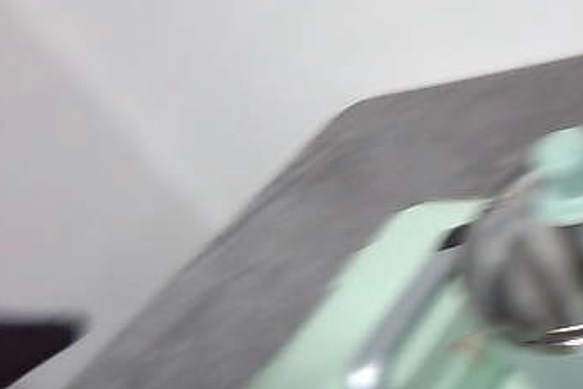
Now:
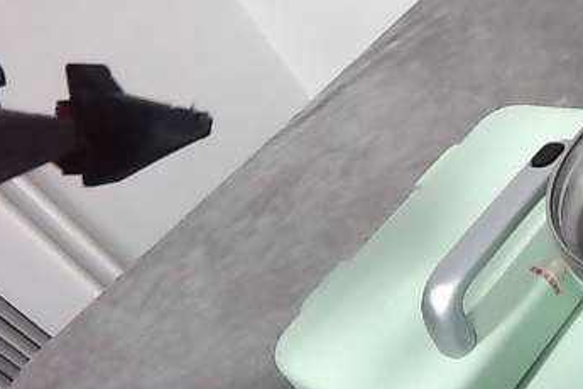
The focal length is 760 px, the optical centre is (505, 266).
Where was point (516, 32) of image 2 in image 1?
[420, 146]
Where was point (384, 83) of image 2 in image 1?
[296, 203]
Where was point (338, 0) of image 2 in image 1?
[245, 134]
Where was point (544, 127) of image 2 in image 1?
[452, 216]
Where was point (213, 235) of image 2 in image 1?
[127, 368]
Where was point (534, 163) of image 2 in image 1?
[444, 246]
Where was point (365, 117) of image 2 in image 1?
[279, 236]
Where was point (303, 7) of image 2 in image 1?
[210, 143]
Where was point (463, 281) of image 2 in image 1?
[387, 362]
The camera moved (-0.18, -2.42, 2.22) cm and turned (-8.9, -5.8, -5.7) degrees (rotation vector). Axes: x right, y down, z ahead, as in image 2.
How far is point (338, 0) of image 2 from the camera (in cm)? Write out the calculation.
Same point in image 1: (245, 134)
Lens distortion: small
With the camera's turn undone = (245, 134) rotated by (8.9, 5.8, 5.7) degrees = (340, -8)
Shift in y = -8 - 0 = -8 px, too small to triangulate
Depth by eye ≈ 127.2 cm
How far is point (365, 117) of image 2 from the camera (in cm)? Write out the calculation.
Same point in image 1: (279, 236)
Lens distortion: small
With the camera's turn undone = (279, 236) rotated by (8.9, 5.8, 5.7) degrees = (367, 100)
Shift in y = 100 - 117 = -17 px
Pixels from centre = 100 - 266 = -166 px
Depth = (focal length · move down - pixels from centre · move ahead) / shift = (760 · (-2.42) - (-166) · 2.22) / (-17) = (-1839.2 - (-368.52)) / (-17) = -1470.68 / (-17) = 86.5 cm
